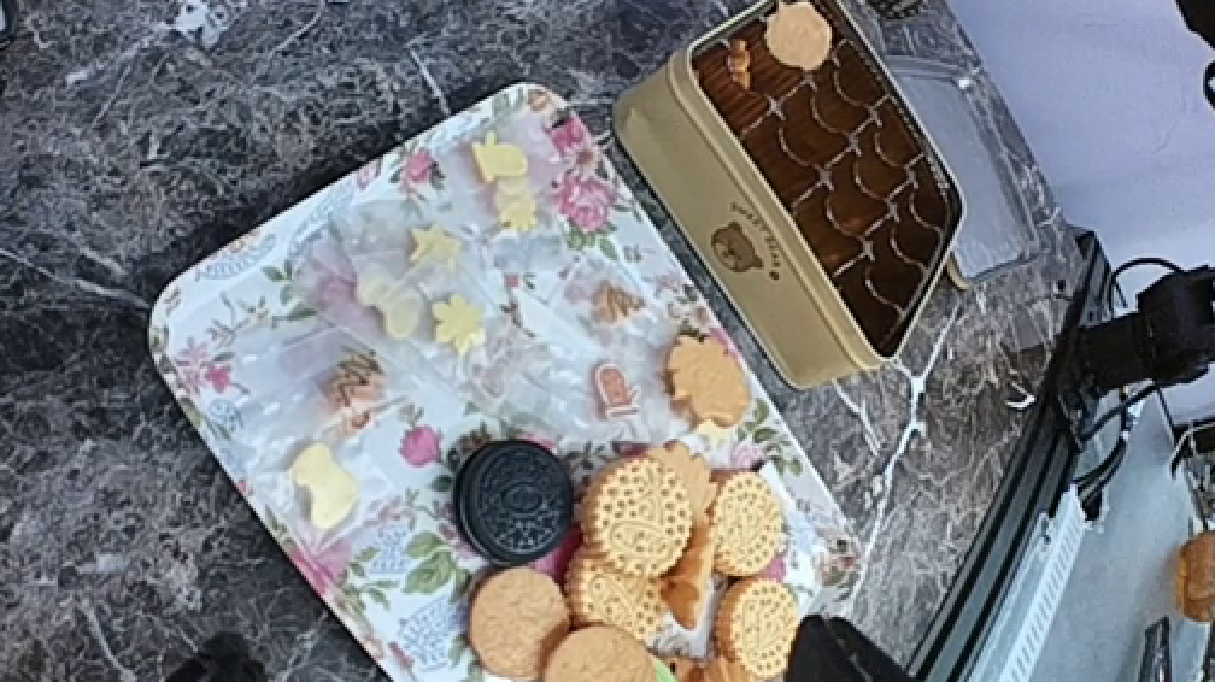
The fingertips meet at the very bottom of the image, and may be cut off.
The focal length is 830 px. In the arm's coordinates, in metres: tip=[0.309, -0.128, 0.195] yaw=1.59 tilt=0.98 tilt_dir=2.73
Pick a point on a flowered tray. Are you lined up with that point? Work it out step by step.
Flowered tray: at (259, 328)
Spot straight below the gripper: (226, 616)
Offset right in the image ≈ 0.003 m
Offset up in the image ≈ 0.097 m
Image right, in the arm's axes = (cos(yaw), sin(yaw)) = (cos(1.59), sin(1.59)) = (-0.019, 1.000)
Image up, in the arm's axes = (-sin(yaw), cos(yaw)) = (-1.000, -0.019)
Move = offset right × image right + offset up × image up = 0.003 × (-0.019, 1.000) + 0.097 × (-1.000, -0.019) = (-0.097, 0.001) m
New position = tip + move = (0.309, -0.128) + (-0.097, 0.001) = (0.212, -0.127) m
Length of the move = √((-0.097)² + 0.001²) = 0.097 m
Lined up (within 0.02 m)? 0.097 ≥ 0.02, so no
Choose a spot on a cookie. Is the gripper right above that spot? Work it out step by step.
Cookie: at (517, 606)
Spot straight below the gripper: (226, 616)
Offset right in the image ≈ 0.102 m
Offset up in the image ≈ 0.007 m
Image right, in the arm's axes = (cos(yaw), sin(yaw)) = (cos(1.59), sin(1.59)) = (-0.019, 1.000)
Image up, in the arm's axes = (-sin(yaw), cos(yaw)) = (-1.000, -0.019)
Move = offset right × image right + offset up × image up = 0.102 × (-0.019, 1.000) + 0.007 × (-1.000, -0.019) = (-0.009, 0.102) m
New position = tip + move = (0.309, -0.128) + (-0.009, 0.102) = (0.300, -0.026) m
Length of the move = √((-0.009)² + 0.102²) = 0.102 m
Lined up (within 0.02 m)? 0.102 ≥ 0.02, so no
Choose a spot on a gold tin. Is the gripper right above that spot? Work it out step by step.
Gold tin: at (806, 181)
Spot straight below the gripper: (226, 616)
Offset right in the image ≈ 0.247 m
Offset up in the image ≈ 0.199 m
Image right, in the arm's axes = (cos(yaw), sin(yaw)) = (cos(1.59), sin(1.59)) = (-0.019, 1.000)
Image up, in the arm's axes = (-sin(yaw), cos(yaw)) = (-1.000, -0.019)
Move = offset right × image right + offset up × image up = 0.247 × (-0.019, 1.000) + 0.199 × (-1.000, -0.019) = (-0.204, 0.243) m
New position = tip + move = (0.309, -0.128) + (-0.204, 0.243) = (0.105, 0.115) m
Length of the move = √((-0.204)² + 0.243²) = 0.317 m
Lined up (within 0.02 m)? 0.317 ≥ 0.02, so no
